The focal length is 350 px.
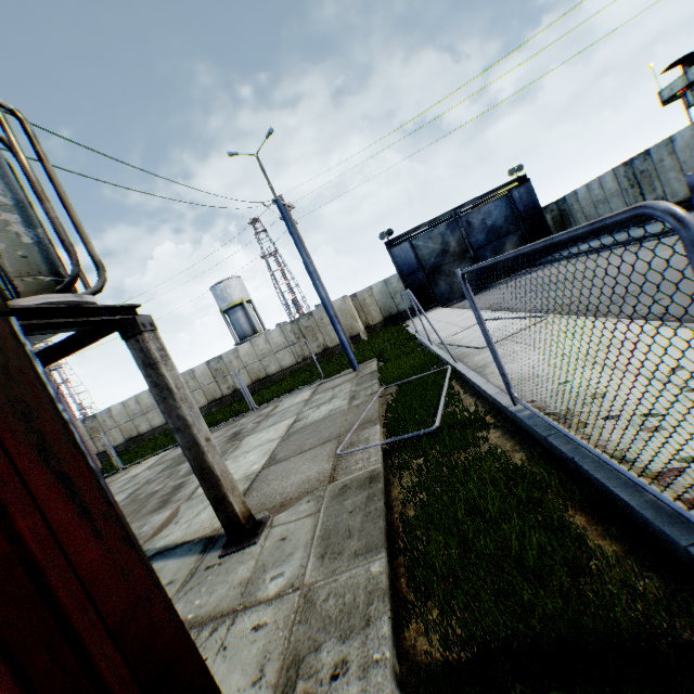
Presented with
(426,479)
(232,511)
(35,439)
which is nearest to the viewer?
(35,439)

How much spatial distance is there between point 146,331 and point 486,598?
188 inches

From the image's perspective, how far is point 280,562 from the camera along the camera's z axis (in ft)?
13.4

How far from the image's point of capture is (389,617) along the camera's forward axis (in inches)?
109

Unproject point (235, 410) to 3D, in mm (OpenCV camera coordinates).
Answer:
(-6181, 3528, 19297)

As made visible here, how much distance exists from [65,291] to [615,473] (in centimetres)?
573

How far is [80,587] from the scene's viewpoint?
3.77 feet

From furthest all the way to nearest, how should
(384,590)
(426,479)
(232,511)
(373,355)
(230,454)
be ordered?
(373,355) > (230,454) > (232,511) > (426,479) > (384,590)

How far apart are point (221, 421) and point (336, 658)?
17.4 meters

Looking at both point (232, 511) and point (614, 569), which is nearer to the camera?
point (614, 569)

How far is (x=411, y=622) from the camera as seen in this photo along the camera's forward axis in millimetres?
2781

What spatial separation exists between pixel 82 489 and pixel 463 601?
2.74 metres

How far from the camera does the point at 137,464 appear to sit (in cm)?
1736

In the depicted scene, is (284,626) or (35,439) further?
(284,626)

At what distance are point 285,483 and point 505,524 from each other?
421cm

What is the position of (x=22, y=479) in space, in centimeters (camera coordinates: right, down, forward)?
(-105, 43, 112)

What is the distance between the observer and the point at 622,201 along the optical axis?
19156 mm

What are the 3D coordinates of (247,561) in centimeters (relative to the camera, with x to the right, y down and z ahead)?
(-126, 272, 441)

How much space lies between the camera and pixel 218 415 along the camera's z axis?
2020 cm

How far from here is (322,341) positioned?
953 inches

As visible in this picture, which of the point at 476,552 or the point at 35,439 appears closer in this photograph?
the point at 35,439

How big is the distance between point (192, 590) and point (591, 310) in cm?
1000

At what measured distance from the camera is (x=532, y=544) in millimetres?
2773
